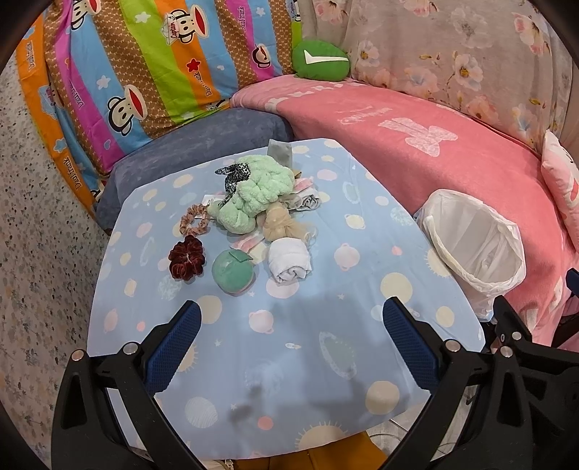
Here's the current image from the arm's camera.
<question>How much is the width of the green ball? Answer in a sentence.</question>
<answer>The green ball is approximately 66 mm in width.</answer>
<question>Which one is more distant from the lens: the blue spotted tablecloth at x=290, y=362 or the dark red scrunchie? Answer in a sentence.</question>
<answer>Given the blue spotted tablecloth and the dark red scrunchie, the farther one from the lens is the dark red scrunchie.</answer>
